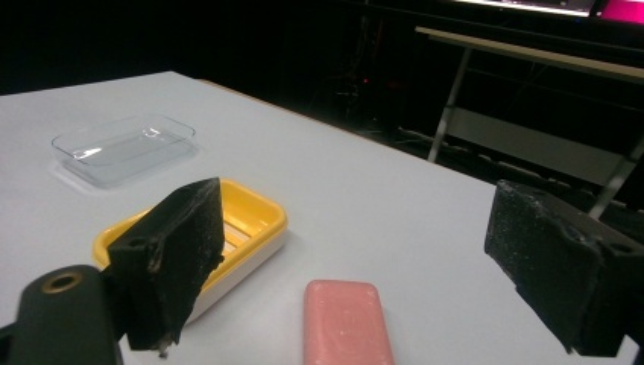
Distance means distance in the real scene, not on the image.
(1) How far would I have to move to get from the point at <237, 329> to the point at <438, 134> in a straight line?
Solution: ~166.7 cm
(2) How far away does the point at <67, 101> sit from the point where this was shot?
Solution: ~51.5 cm
(3) Is the point at <225, 104> nearer than 30 cm to the camera or not? Yes or no?
Solution: no
(4) From the camera, how far is the point at <532, 43>?
Solution: ~105.4 cm
(5) Say how far the point at <67, 101> is from the point at <225, 104>.
Solution: ~24.1 cm
(6) From the camera, how far is the point at <375, 79>?
Solution: ~186.7 cm
